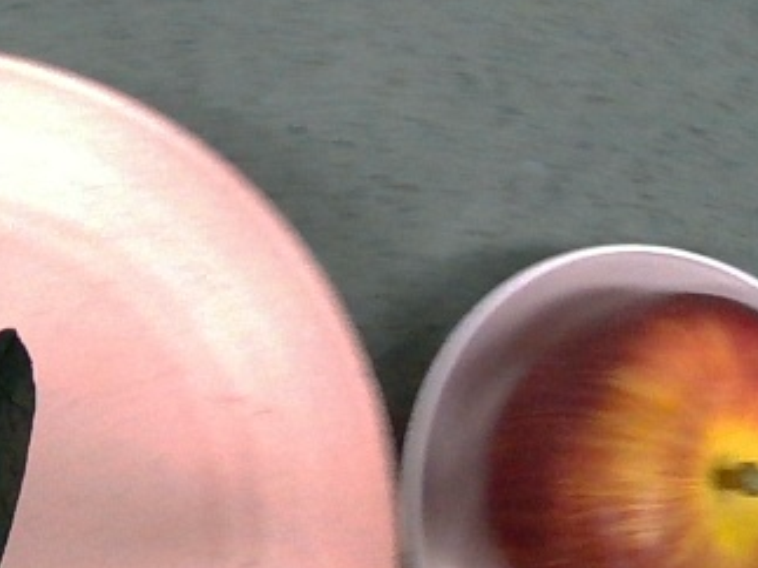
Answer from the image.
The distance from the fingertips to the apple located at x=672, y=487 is 96 millimeters.
